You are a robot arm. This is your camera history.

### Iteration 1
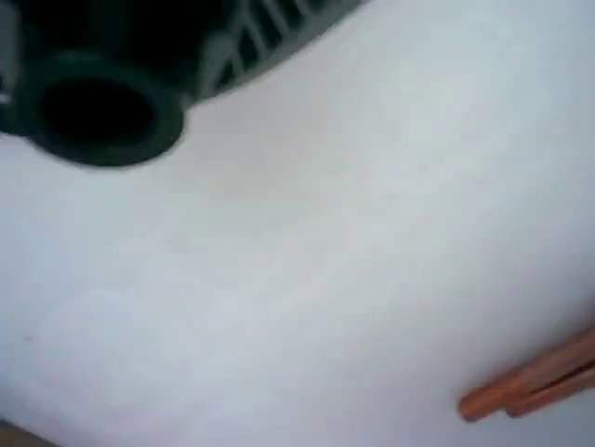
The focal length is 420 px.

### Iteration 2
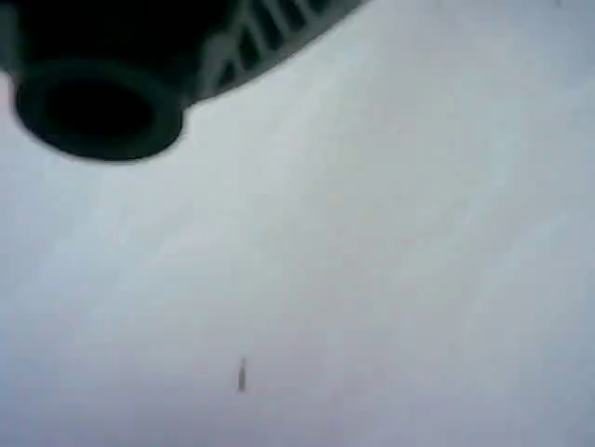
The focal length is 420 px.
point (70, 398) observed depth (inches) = 10
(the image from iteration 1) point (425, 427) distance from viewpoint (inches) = 8
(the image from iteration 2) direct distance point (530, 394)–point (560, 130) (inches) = 7
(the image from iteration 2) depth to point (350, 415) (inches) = 10
